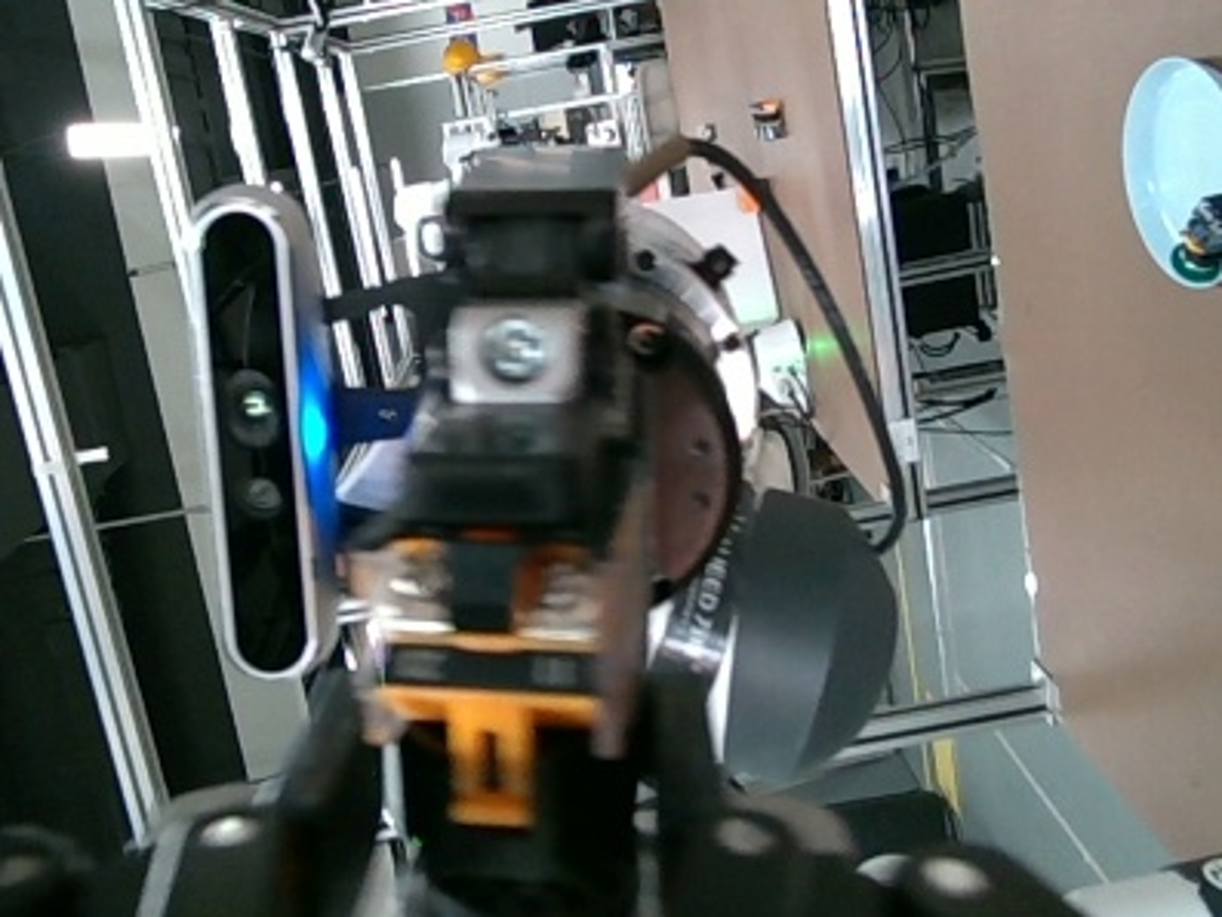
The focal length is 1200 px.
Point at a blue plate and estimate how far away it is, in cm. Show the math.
Location: (1195, 152)
Edges: (1195, 60), (1195, 287)
Apparent size = 287 - 60 = 227 px
True size ≈ 18.1 cm
Depth = focal length · true size / apparent size = 1200 · 18.1 / 227 = 95.7 cm
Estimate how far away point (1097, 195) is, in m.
1.140
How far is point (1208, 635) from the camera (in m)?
1.067
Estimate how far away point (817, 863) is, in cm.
11.5
